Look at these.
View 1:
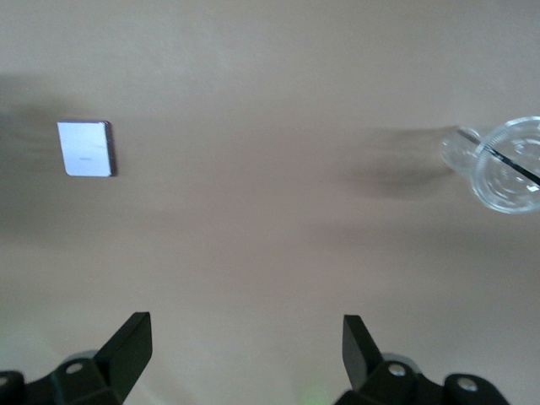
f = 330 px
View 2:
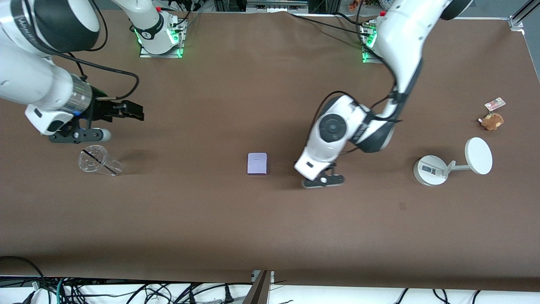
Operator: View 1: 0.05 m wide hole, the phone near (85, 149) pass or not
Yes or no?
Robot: no
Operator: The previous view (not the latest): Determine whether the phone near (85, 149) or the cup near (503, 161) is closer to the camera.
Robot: cup
